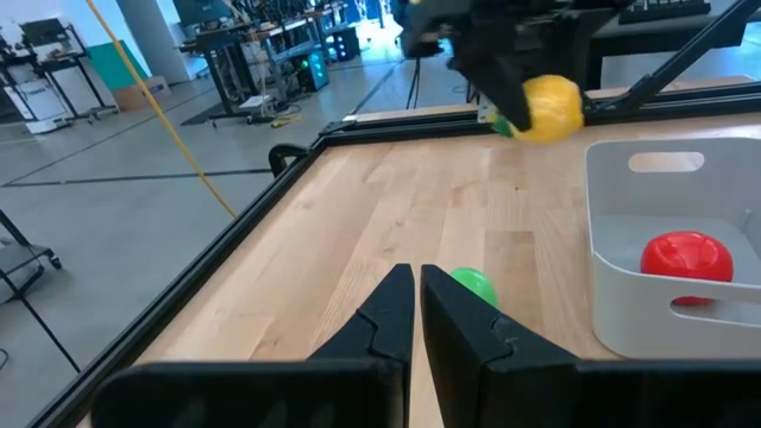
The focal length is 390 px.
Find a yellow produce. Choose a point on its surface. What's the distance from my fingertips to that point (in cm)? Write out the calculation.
Where the fingertips would meet: pixel (419, 285), depth ≈ 11.0 cm
Yellow produce: pixel (546, 108), depth ≈ 26.0 cm
Forward = object depth - fingertip depth = 26.0 - 11.0 = 15.0 cm
Right of the fingertips ≈ 10.0 cm
Down from the fingertips ≈ -9.3 cm
Straight-line distance = √(forward² + right² + down²) = √(15.0² + 10.0² + (-9.3)²) = 20.3 cm
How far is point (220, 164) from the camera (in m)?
3.267
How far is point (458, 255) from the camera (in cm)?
38.7
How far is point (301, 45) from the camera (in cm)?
455.9
